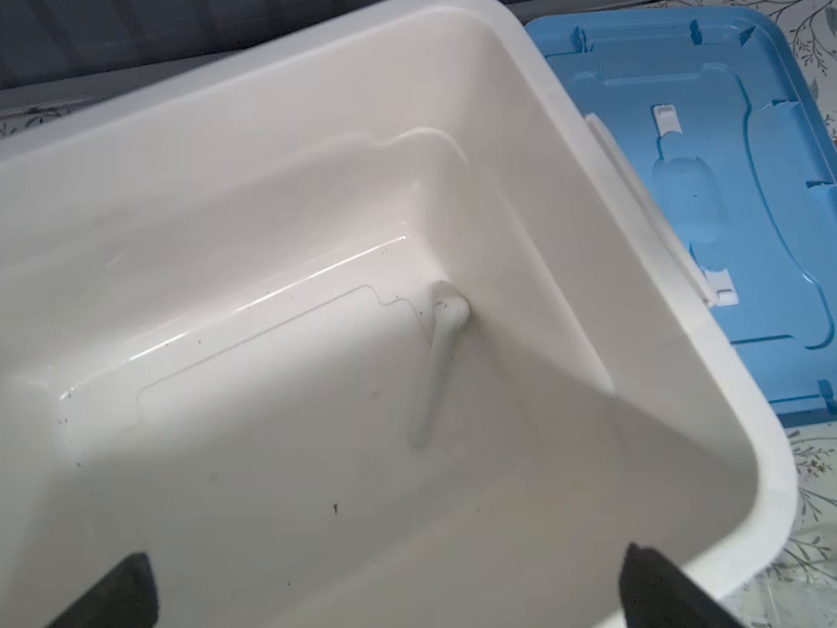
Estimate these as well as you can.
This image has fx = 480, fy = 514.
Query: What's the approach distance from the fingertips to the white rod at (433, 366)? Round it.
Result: 21 centimetres
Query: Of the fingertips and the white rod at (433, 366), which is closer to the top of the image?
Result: the white rod at (433, 366)
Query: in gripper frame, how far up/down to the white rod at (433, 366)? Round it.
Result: down: 9 centimetres
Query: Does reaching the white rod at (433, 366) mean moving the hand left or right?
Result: right
